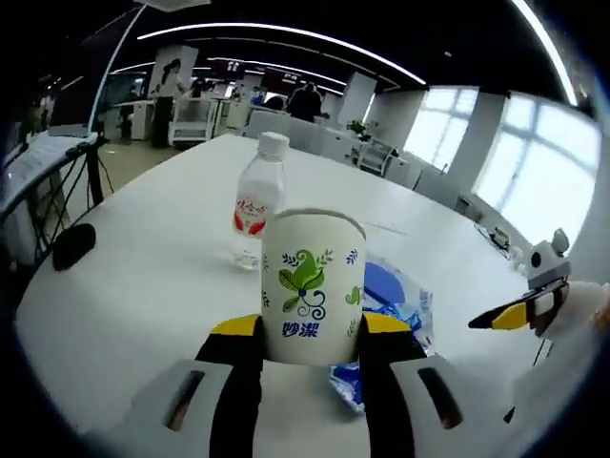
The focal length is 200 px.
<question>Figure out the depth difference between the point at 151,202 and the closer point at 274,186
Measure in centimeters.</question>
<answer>Approximately 9.2 cm</answer>
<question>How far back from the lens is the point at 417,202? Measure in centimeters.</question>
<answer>Approximately 91.0 cm</answer>
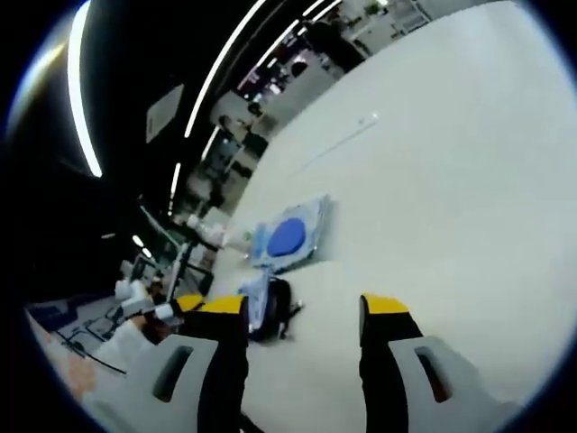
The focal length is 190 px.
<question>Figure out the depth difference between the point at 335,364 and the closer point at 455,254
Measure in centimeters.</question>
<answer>Approximately 2.8 cm</answer>
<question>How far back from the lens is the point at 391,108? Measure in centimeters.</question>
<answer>Approximately 29.9 cm</answer>
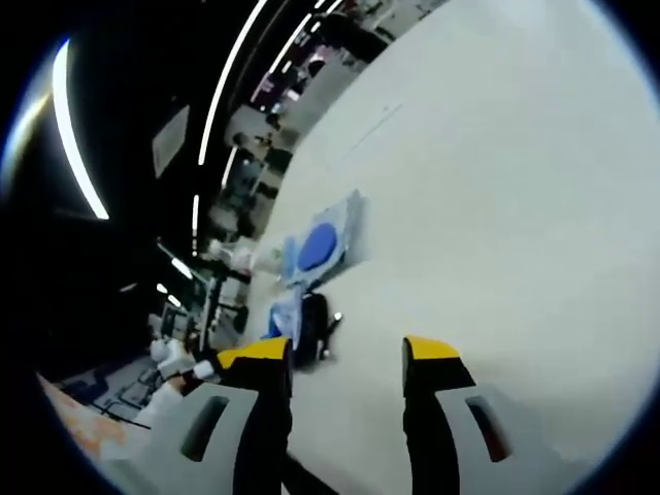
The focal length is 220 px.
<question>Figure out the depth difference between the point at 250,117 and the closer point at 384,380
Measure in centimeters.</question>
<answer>Approximately 325.4 cm</answer>
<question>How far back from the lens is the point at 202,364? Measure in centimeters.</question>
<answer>Approximately 25.3 cm</answer>
